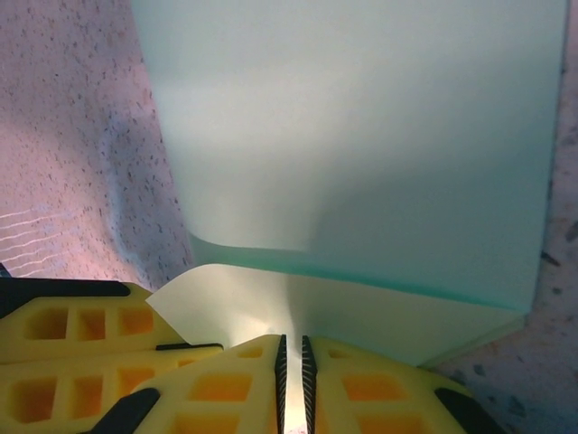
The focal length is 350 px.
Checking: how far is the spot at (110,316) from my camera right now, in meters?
Approximately 0.105 metres
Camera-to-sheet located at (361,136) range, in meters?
Approximately 0.066 metres
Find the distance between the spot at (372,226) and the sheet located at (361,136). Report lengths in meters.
Approximately 0.018 metres
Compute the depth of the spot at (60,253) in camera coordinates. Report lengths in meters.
Approximately 0.254 metres
